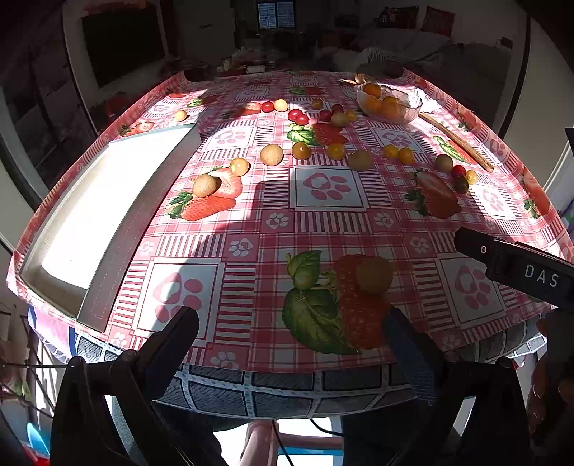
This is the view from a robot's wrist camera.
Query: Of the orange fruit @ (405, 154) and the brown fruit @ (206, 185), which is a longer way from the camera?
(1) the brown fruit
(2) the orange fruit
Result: 2
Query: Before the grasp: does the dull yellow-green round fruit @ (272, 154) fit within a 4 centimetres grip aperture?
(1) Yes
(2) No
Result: 1
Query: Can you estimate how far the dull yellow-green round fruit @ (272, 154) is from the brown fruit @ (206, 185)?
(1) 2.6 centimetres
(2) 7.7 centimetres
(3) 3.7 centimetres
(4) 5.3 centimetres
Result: 2
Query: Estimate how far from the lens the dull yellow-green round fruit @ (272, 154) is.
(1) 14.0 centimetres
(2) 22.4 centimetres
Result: 2
